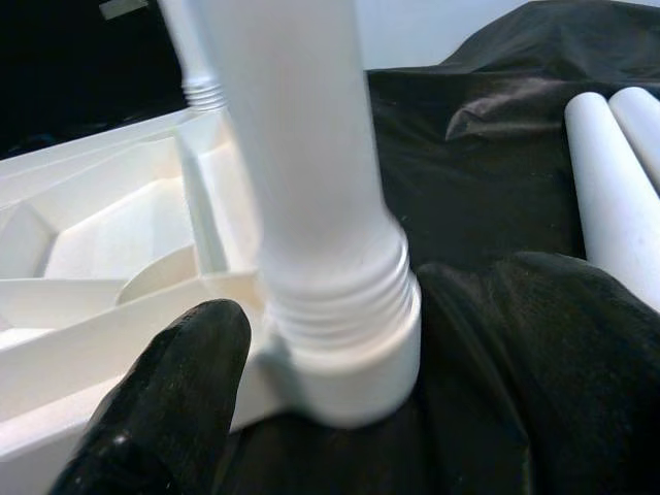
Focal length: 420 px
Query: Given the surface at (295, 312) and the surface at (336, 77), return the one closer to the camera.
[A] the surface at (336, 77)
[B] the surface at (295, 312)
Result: [A] the surface at (336, 77)
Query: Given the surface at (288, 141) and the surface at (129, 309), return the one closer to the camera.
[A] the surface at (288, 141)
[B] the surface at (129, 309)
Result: [A] the surface at (288, 141)
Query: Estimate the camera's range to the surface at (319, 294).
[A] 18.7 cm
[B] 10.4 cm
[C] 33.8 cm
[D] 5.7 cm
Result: [B] 10.4 cm
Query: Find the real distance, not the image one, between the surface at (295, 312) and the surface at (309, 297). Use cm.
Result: 0.7 cm
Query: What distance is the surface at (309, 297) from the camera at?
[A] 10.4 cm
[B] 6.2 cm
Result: [A] 10.4 cm
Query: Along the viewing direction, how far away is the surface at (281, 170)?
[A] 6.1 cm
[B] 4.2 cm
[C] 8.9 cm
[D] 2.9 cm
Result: [C] 8.9 cm
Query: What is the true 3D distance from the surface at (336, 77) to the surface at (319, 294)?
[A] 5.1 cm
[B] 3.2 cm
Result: [A] 5.1 cm
